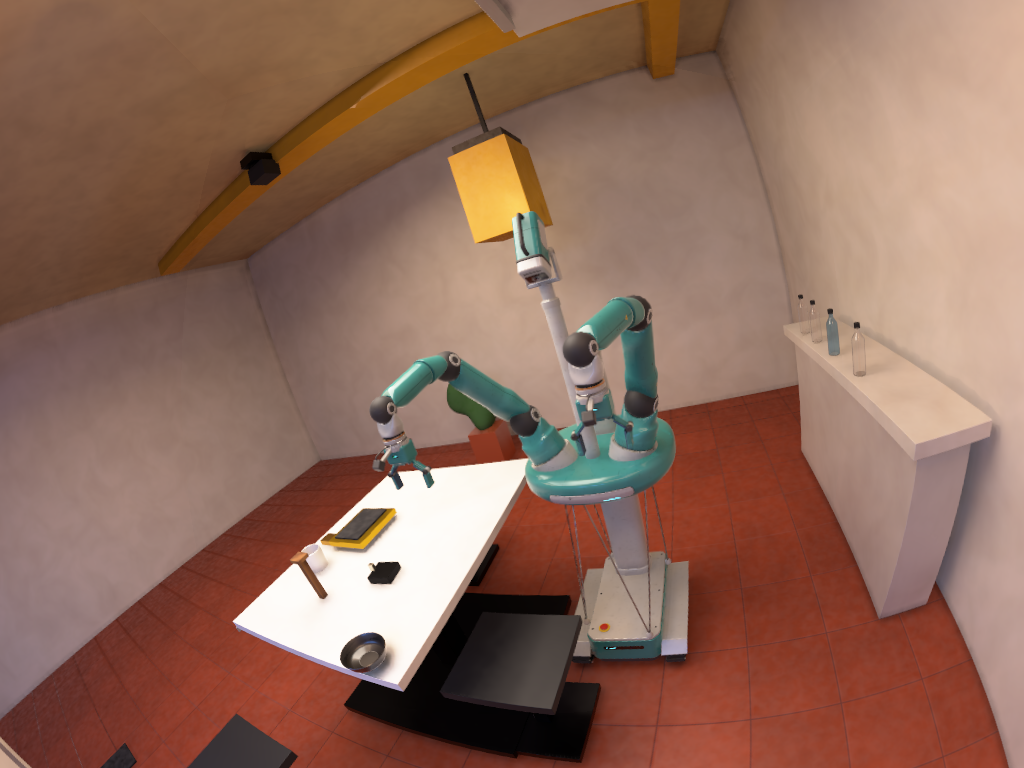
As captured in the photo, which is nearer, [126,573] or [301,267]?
[126,573]

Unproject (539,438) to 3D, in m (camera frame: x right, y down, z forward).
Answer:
(0.090, 0.179, 1.372)

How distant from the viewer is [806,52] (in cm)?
123.3

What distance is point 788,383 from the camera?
3.30m

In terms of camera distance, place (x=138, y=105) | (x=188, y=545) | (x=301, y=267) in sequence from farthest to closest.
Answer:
(x=301, y=267), (x=188, y=545), (x=138, y=105)

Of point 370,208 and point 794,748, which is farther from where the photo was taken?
point 370,208

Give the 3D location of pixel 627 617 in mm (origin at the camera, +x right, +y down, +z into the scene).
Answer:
(467, 944, 1479)

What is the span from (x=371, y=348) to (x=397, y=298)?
28.47 inches

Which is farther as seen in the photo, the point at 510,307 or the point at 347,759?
the point at 510,307

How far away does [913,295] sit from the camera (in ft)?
3.76

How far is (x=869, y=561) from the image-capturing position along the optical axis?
4.036 feet

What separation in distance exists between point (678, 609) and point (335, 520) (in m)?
3.22

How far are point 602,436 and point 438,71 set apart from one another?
2.25 metres

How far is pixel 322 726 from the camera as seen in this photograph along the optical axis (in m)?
1.40

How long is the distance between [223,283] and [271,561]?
11.948 feet

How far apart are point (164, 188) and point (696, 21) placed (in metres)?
3.97

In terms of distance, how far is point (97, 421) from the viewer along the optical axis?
2.79m

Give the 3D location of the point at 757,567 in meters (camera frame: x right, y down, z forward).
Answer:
(1.197, 0.894, 1.676)

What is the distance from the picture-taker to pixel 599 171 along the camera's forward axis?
10.683 feet

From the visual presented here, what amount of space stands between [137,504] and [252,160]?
3.63 meters

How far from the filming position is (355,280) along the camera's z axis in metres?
4.42

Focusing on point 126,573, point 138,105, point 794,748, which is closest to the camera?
point 794,748

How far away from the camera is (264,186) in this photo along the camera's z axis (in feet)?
8.74
